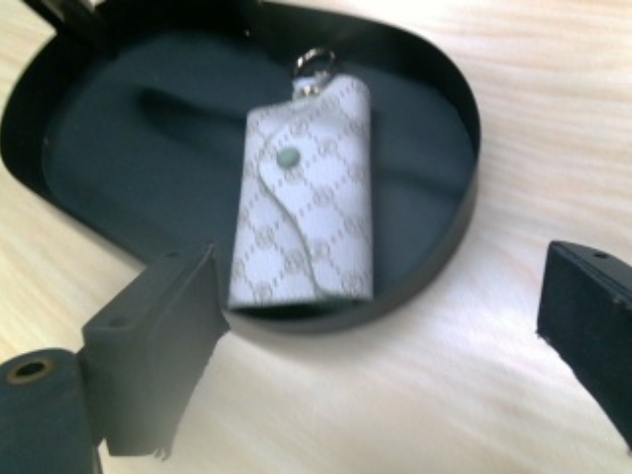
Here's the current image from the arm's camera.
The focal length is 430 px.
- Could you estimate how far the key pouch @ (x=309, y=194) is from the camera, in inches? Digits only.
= 7.0
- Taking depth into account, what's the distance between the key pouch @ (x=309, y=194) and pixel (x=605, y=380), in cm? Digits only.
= 12.6
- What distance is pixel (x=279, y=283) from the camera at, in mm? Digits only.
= 175
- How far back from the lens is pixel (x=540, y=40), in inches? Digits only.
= 8.1
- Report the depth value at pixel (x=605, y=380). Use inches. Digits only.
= 2.9
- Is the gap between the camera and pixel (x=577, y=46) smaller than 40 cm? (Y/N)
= Y.
